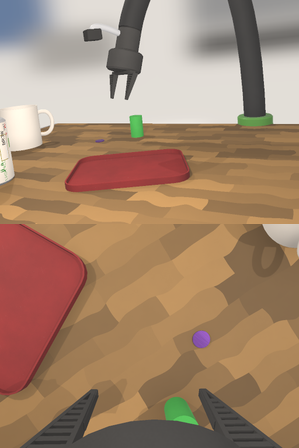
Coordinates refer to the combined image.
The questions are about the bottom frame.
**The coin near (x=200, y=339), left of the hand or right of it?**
Right.

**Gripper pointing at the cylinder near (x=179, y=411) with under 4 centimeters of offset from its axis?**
No.

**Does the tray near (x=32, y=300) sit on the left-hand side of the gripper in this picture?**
Yes.

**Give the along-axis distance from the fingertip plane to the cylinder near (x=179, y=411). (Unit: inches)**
1.9 inches.

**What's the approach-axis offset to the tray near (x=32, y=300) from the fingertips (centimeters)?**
12.5 centimeters.

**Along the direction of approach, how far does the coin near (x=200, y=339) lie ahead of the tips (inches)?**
4.2 inches.

